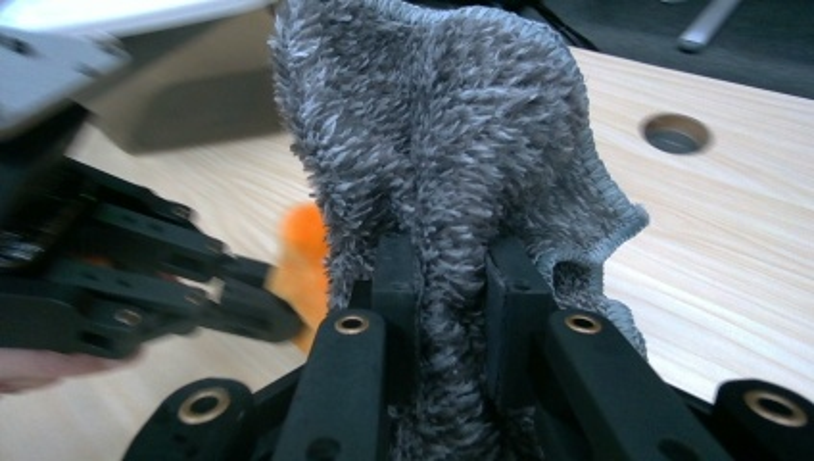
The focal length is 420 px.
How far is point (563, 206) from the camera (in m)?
0.103
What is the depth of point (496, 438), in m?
0.083
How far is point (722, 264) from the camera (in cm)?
25.6
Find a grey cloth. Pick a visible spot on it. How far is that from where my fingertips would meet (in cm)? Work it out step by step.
Where the fingertips would meet: at (439, 254), depth ≈ 11.2 cm
Grey cloth: at (432, 123), depth ≈ 9.0 cm
Forward = object depth - fingertip depth = 9.0 - 11.2 = -2.2 cm
Right of the fingertips ≈ -0.3 cm
Down from the fingertips ≈ -3.0 cm
Distance = sqrt(forward^2 + right^2 + down^2) = sqrt((-2.2)^2 + (-0.3)^2 + (-3.0)^2) = 3.7 cm
